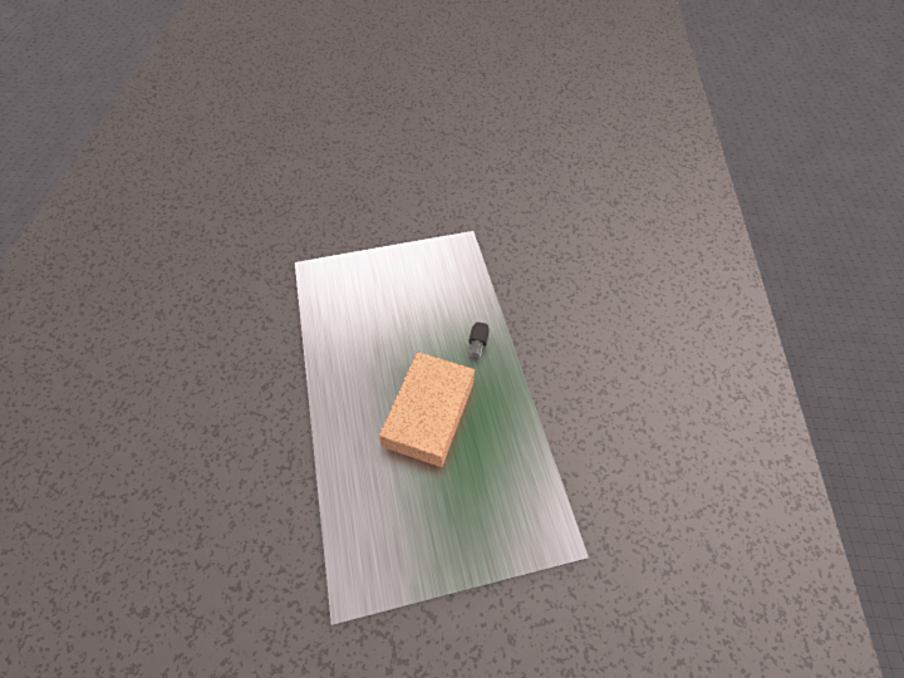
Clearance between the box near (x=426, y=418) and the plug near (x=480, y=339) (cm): 2.5
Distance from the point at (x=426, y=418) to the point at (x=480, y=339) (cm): 10.6
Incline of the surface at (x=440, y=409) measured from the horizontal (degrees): 0
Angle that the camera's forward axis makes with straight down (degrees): 33
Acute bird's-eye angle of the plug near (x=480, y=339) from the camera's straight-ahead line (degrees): 13
